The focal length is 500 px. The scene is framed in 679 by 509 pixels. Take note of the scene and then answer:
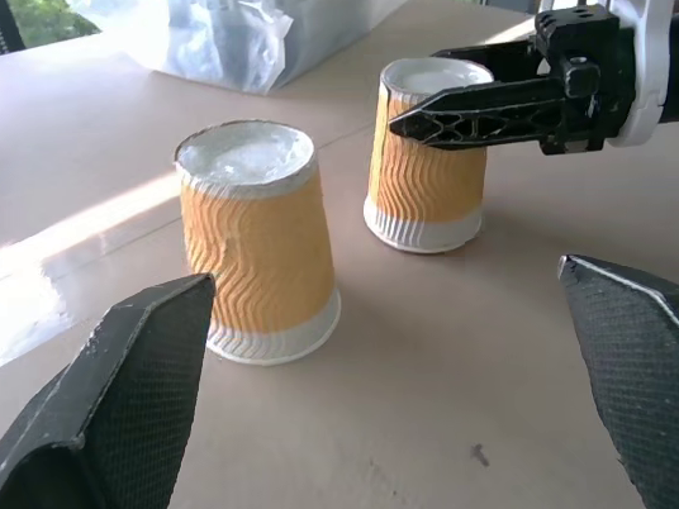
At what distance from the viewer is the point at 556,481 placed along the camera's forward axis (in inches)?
6.84

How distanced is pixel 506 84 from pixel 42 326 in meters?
0.239

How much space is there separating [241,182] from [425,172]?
10.1 centimetres

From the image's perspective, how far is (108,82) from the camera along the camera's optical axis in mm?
474

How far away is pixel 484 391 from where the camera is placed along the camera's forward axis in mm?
204

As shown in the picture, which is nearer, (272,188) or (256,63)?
(272,188)

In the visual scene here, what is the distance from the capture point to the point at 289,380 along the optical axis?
20.9 cm

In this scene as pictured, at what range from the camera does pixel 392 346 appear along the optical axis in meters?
0.223

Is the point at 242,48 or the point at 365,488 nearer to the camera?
the point at 365,488

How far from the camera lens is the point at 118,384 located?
0.063 m

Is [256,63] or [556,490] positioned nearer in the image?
[556,490]

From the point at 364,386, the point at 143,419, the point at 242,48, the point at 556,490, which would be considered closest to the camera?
the point at 143,419

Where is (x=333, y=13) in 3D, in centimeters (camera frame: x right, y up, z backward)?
(-0.5, 24.1, -49.7)

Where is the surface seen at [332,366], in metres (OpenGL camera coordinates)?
(-0.003, -0.048, -0.215)

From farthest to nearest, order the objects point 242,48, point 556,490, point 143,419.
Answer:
point 242,48 → point 556,490 → point 143,419

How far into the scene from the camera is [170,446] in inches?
2.94

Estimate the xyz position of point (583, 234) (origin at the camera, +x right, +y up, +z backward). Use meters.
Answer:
(0.139, 0.011, -0.282)

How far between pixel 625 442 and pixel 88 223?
30.3 cm

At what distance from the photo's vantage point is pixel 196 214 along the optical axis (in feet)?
0.611

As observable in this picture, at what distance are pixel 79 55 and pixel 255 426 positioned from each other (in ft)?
1.636

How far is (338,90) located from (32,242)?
0.281m

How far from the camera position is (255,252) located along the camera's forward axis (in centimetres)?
19.2

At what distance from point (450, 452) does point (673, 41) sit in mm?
188
